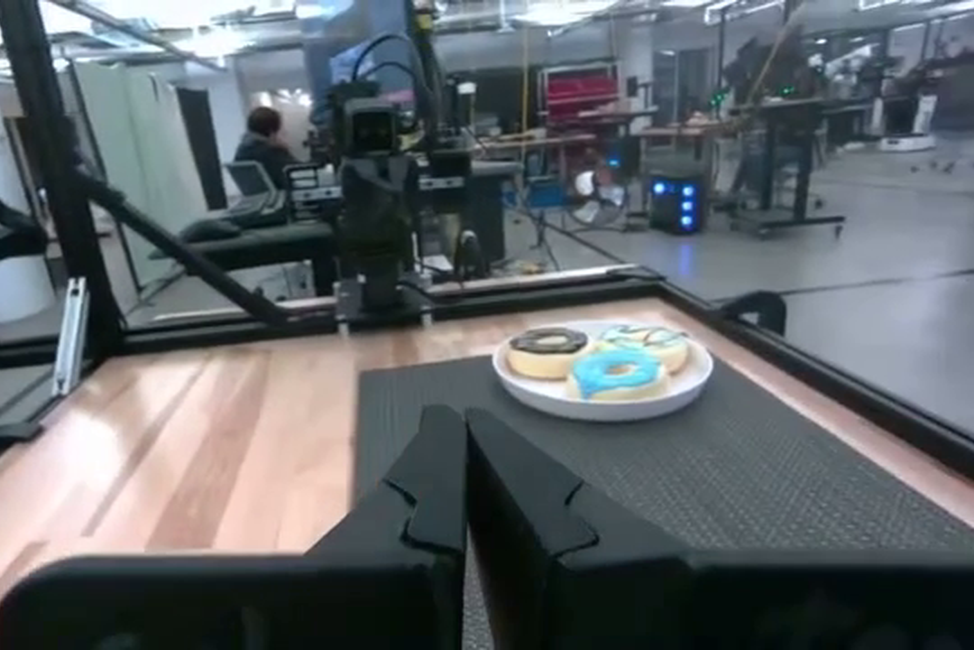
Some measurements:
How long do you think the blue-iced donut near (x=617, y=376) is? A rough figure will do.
3 inches.

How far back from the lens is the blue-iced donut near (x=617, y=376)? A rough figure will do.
19 inches.

